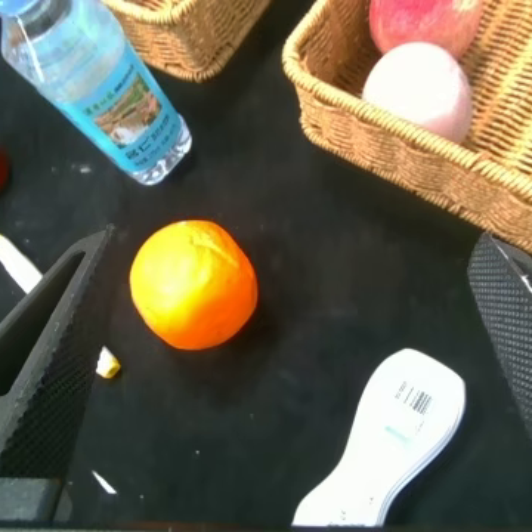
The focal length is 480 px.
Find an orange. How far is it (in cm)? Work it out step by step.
Position in the image: (192, 284)
Edge pixels: (147, 239), (238, 330)
Span in pixels = sqrt((238 - 147)**2 + (330 - 239)**2) = 129 px
Actual span ~ 7.4 cm
Depth = focal length * actual span / span in pixels = 480 * 7.4 / 129 = 27.5 cm
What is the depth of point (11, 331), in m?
0.088
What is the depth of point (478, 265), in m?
0.117
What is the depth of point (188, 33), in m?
0.337
